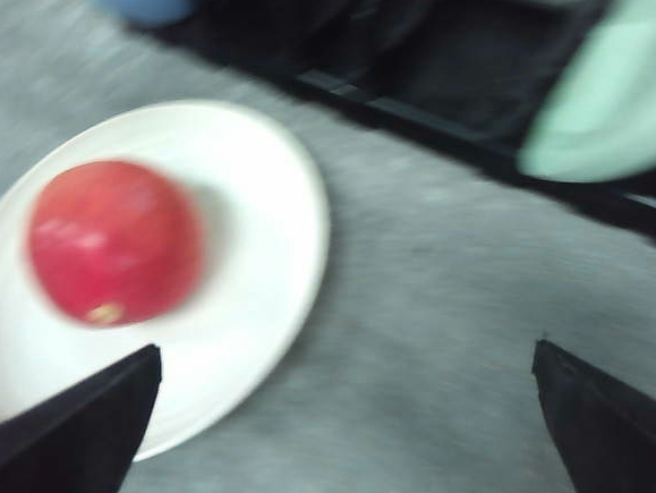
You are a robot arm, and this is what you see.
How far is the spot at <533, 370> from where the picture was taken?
I'd estimate 113 mm.
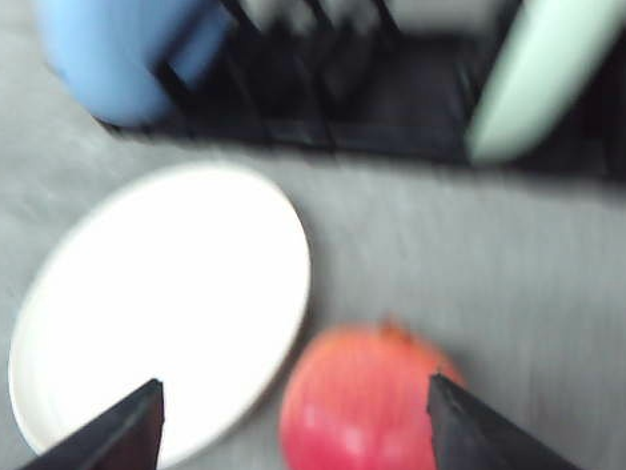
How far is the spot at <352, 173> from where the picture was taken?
I'd estimate 385 mm.
